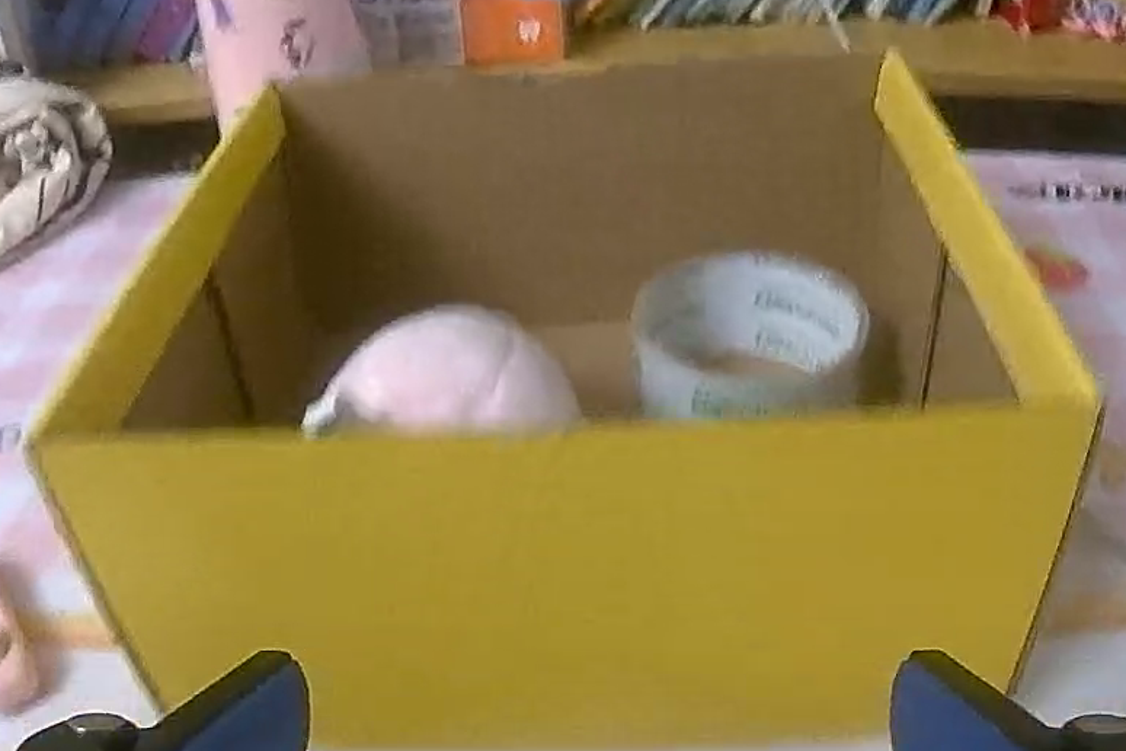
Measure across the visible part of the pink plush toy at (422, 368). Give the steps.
True size ≈ 6.5 cm
Endpoints: (341, 368), (562, 368)
Size in pixels = 562 − 341 = 221 px
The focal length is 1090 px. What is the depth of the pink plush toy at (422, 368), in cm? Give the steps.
Depth = focal length × true size / size in pixels = 1090 × 6.5 / 221 = 32.1 cm
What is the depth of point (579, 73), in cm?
39.3
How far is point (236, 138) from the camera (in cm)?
35.9
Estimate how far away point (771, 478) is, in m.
0.230
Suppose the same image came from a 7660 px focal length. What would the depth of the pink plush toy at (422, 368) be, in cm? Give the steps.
Depth = focal length × true size / size in pixels = 7660 × 6.5 / 221 = 225.3 cm
